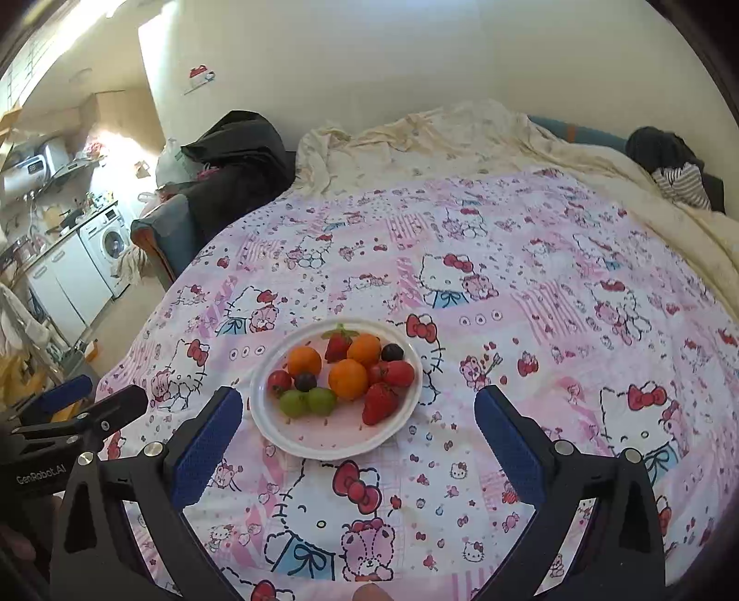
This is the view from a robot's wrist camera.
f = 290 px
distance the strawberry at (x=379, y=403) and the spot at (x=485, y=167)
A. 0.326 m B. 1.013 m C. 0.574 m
B. 1.013 m

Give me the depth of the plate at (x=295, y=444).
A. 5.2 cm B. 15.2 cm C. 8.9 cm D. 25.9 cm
D. 25.9 cm

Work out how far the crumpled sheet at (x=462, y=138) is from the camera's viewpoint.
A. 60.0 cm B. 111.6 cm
B. 111.6 cm

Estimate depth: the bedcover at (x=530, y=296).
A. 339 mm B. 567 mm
A. 339 mm

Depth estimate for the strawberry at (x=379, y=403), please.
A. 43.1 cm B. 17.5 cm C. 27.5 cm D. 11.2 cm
C. 27.5 cm

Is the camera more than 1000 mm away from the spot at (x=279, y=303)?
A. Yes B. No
B. No

